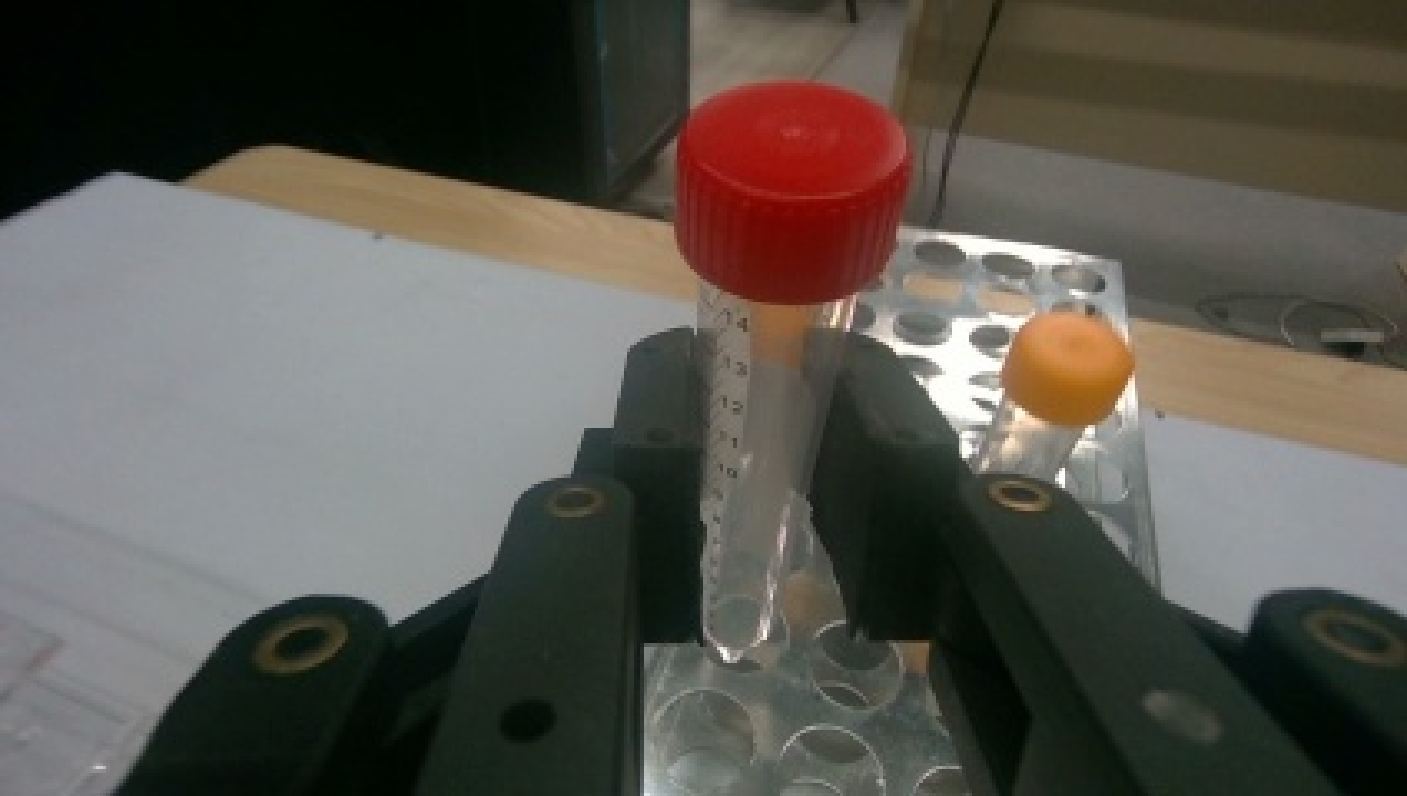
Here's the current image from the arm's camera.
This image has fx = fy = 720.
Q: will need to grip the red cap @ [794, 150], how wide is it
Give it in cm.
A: 1.9 cm
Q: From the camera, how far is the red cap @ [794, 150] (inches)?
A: 2.4 in
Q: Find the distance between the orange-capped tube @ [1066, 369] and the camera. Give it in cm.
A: 12.7 cm
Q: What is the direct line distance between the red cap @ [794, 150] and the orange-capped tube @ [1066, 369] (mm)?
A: 89 mm
